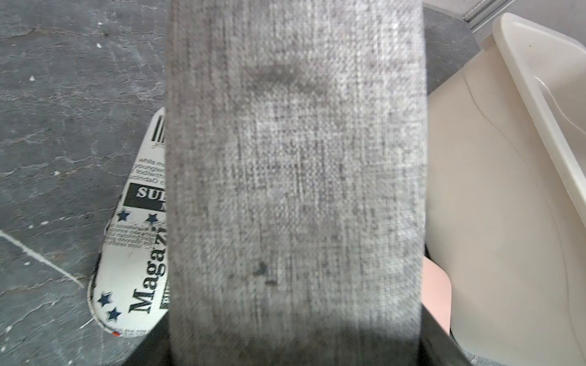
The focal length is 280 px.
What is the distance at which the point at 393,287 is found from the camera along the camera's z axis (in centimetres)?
6.6

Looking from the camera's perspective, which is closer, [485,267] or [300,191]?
[300,191]

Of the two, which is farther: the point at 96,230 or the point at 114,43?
the point at 114,43

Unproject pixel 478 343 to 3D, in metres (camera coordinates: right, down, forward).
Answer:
(0.195, 0.156, 0.312)

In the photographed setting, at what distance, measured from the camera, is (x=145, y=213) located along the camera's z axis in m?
0.205

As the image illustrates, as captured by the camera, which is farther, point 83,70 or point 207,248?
point 83,70

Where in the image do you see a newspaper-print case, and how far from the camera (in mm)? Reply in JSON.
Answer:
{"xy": [134, 236], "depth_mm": 199}

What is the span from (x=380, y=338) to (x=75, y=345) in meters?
0.220

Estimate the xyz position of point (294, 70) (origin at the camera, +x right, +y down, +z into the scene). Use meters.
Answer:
(0.000, -0.022, 0.054)

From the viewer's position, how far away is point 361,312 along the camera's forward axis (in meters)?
0.066

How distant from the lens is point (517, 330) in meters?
0.271

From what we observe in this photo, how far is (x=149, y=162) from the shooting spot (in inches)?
8.39

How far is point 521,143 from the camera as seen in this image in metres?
0.234

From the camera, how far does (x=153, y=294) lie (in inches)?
7.79

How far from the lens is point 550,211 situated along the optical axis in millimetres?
226

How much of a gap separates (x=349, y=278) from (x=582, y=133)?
0.455 metres

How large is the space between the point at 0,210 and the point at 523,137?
40.4 cm

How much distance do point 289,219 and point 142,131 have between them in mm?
238
